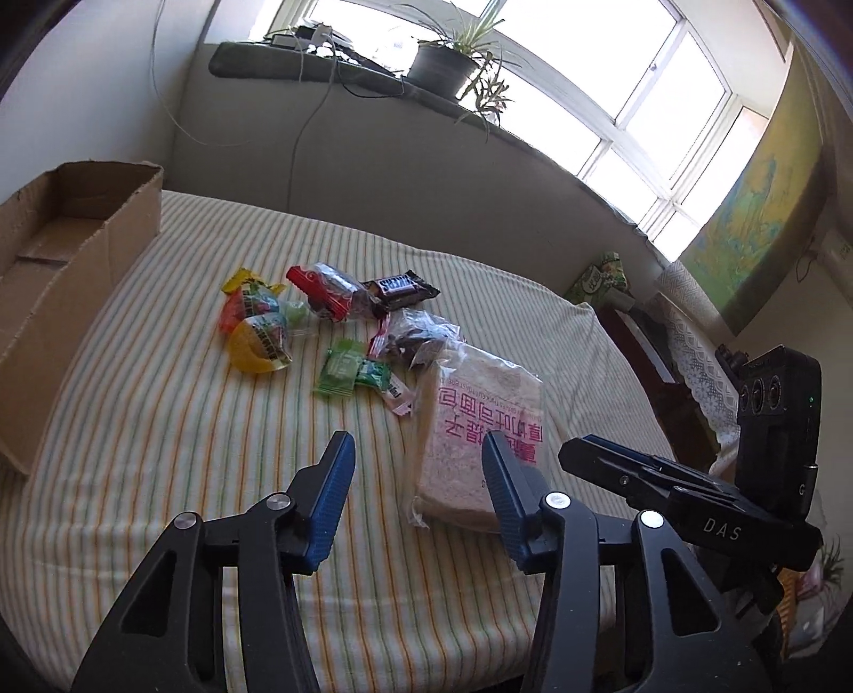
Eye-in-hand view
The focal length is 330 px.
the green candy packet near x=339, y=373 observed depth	20.6 centimetres.
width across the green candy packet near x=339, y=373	2.3 centimetres.
